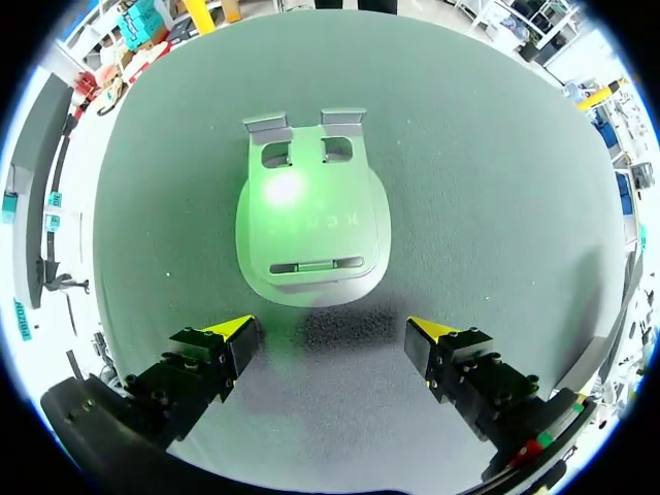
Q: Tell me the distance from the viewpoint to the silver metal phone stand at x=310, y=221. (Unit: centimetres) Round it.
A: 10 cm
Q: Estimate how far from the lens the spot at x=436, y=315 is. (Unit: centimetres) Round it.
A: 11 cm
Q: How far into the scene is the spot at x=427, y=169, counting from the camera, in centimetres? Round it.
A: 12 cm
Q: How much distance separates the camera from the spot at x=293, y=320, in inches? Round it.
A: 4 in
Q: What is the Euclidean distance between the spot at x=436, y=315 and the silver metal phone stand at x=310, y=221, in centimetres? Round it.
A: 9 cm
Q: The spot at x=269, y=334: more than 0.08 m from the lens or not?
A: yes
